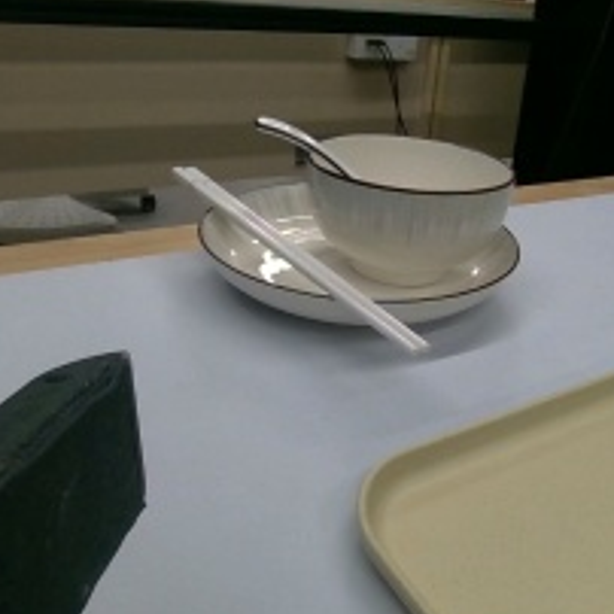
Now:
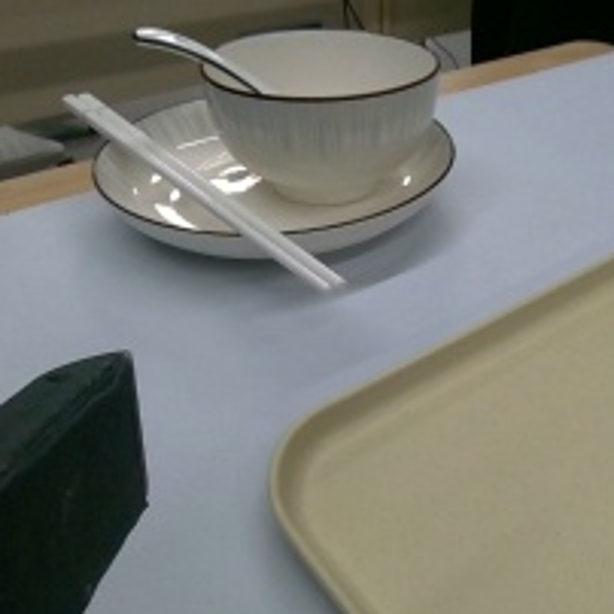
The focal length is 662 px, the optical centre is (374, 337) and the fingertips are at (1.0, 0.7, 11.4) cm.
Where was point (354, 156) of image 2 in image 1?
[435, 244]
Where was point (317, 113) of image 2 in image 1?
[410, 203]
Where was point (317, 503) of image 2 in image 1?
[396, 535]
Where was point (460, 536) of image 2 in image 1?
[527, 577]
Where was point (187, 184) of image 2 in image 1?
[285, 251]
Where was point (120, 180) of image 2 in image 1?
[222, 242]
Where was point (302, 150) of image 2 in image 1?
[391, 233]
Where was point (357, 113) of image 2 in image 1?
[444, 208]
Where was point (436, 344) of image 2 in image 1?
[504, 411]
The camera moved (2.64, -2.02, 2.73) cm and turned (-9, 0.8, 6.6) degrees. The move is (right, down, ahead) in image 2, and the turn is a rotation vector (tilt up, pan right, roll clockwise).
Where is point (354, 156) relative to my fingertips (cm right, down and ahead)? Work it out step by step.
Match in image 1: (435, 244)
Lens distortion: small
Without the rotation = (435, 244) rotated by (9, -0.8, -6.6) degrees = (410, 129)
Disparity in x = 410 - 354 = 56 px
Pixels from centre = 410 - 374 = 36 px
Depth = (focal length · move right - pixels from centre · move ahead) / disparity = (662 · 2.64 - 36 · 2.73) / 56 = (1747.68 - 98.28) / 56 = 1649.4 / 56 = 29.5 cm
Right of the camera = (x - centre x) · depth / focal length = (354 - 374) · 29.5 / 662 = -0.9 cm
Down from the camera = (y - centre y) · depth / focal length = (156 - 337) · 29.5 / 662 = -8.1 cm
From the fingertips = (right, down, depth) - fingertips = (-0.9, -8.1, 29.5) - (1.0, 0.7, 11.4) = (-1.9, -8.8, 18.1) cm
Would the fingertips close on that exact spot? no
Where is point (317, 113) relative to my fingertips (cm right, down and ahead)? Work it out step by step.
Match in image 1: (410, 203)
Lens distortion: small
Without the rotation = (410, 203) rotated by (9, -0.8, -6.6) degrees = (380, 88)
Disparity in x = 380 - 317 = 63 px
Pixels from centre = 380 - 374 = 6 px
Depth = (focal length · move right - pixels from centre · move ahead) / disparity = (662 · 2.64 - 6 · 2.73) / 63 = (1747.68 - 16.38) / 63 = 1731.3 / 63 = 27.5 cm
Right of the camera = (x - centre x) · depth / focal length = (317 - 374) · 27.5 / 662 = -2.4 cm
Down from the camera = (y - centre y) · depth / focal length = (113 - 337) · 27.5 / 662 = -9.3 cm
From the fingertips = (right, down, depth) - fingertips = (-2.4, -9.3, 27.5) - (1.0, 0.7, 11.4) = (-3.4, -10.0, 16.1) cm
Would the fingertips close on that exact spot? no
